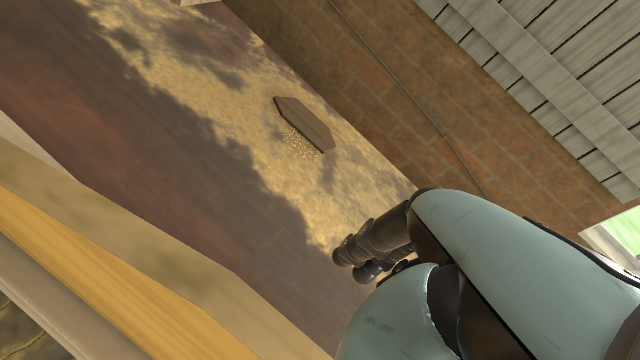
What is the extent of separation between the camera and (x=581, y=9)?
87.8 cm

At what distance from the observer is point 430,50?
1088 mm

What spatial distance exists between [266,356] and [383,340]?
106 mm

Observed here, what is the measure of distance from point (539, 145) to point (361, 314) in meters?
1.209

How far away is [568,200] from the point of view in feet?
3.700

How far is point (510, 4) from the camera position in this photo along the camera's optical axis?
0.934 metres

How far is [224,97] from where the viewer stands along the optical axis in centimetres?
44.8

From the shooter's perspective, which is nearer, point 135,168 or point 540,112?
point 135,168

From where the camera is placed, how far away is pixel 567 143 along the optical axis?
3.392 ft

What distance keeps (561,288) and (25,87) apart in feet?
1.321

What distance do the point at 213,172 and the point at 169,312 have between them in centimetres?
20.6

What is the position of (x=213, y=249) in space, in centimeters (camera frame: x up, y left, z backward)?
(-6.4, 9.8, -31.9)

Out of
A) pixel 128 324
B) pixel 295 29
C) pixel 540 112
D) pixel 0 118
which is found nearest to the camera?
pixel 128 324

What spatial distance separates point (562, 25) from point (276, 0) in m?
0.875

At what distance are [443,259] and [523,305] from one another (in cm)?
3.0

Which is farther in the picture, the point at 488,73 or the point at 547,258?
the point at 488,73

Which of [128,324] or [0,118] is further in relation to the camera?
[0,118]

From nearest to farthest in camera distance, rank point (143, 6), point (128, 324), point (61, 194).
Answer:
1. point (61, 194)
2. point (128, 324)
3. point (143, 6)

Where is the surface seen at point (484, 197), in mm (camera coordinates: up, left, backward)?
(-63, -588, -1242)

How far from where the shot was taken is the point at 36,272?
0.219 meters

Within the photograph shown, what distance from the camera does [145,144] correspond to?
342 mm

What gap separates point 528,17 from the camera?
0.932 m

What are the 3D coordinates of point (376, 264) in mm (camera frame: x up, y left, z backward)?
(-50, -34, -207)
